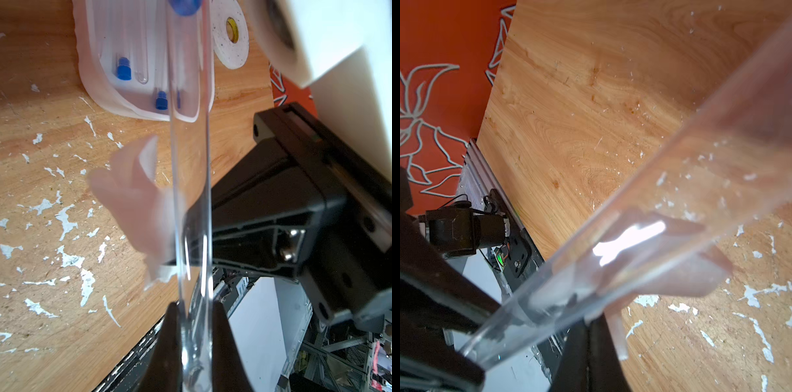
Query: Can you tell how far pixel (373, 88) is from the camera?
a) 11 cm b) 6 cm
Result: b
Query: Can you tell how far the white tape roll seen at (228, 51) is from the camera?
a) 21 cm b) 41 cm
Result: b
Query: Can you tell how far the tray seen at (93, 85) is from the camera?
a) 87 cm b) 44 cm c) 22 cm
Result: c
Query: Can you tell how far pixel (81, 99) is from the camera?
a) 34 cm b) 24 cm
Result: b
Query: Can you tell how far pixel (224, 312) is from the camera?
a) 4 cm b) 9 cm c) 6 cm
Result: b
